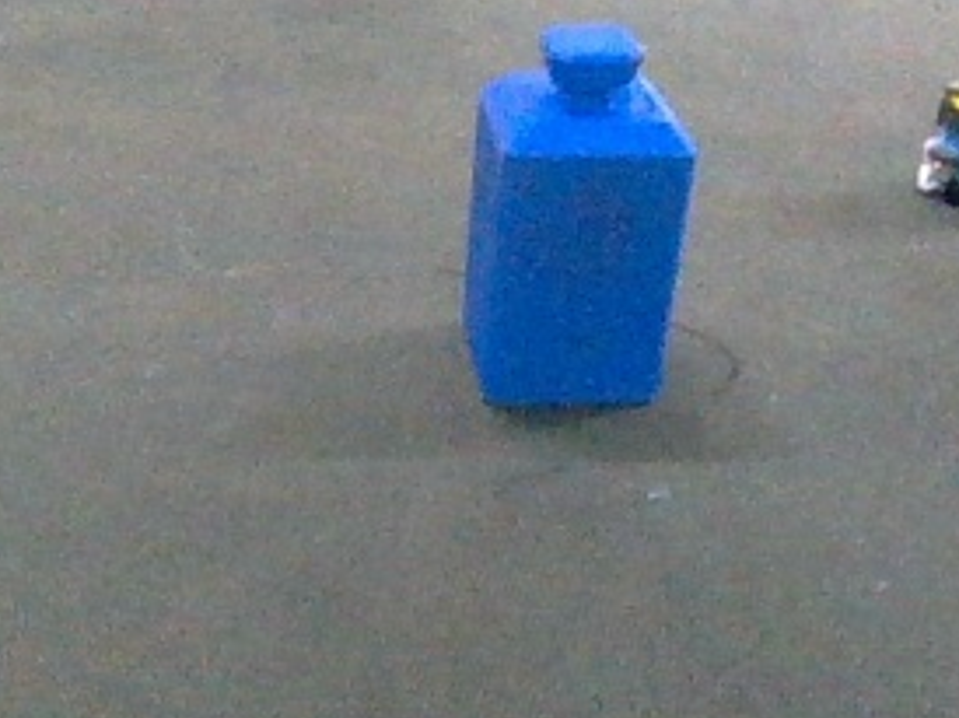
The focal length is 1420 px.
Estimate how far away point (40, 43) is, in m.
0.620
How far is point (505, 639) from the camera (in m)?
0.290
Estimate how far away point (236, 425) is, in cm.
35.5
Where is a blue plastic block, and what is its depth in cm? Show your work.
Location: (579, 201)
Edges: (568, 405), (593, 24)
Span in pixels = √((593 − 568)² + (405 − 24)²) = 382 px
Actual span ≈ 9.4 cm
Distance = focal length × actual span / span in pixels = 1420 × 9.4 / 382 = 34.9 cm
